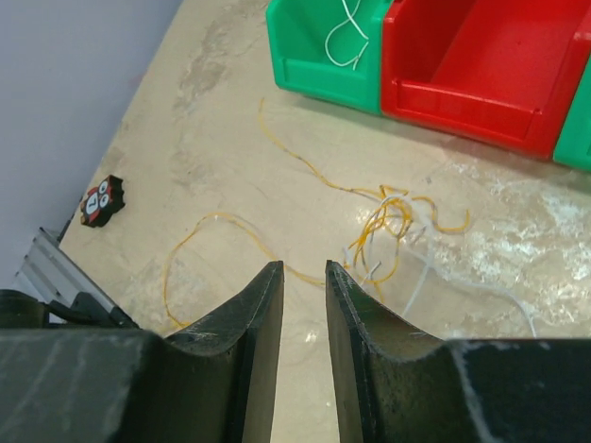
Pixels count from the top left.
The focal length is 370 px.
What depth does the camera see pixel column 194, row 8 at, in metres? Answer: approx. 0.553 metres
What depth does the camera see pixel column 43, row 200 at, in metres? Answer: approx. 0.580 metres
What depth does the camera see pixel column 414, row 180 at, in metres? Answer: approx. 0.282 metres
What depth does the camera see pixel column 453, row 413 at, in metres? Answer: approx. 0.033 metres
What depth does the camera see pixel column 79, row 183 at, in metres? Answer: approx. 0.609 metres
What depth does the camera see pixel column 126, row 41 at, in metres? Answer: approx. 0.598 metres
